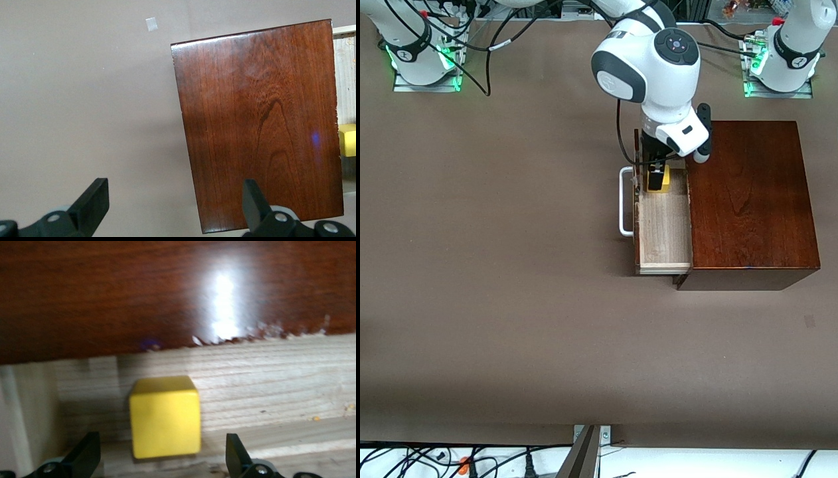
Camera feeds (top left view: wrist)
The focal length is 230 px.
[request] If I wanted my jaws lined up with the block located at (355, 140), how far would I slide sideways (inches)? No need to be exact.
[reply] Right by 12 in
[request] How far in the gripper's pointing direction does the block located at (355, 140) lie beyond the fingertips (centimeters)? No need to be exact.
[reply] 25 cm
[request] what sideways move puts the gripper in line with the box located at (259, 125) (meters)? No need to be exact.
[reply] Right by 0.13 m
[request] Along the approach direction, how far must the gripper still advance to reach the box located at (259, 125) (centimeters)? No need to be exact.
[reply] 22 cm
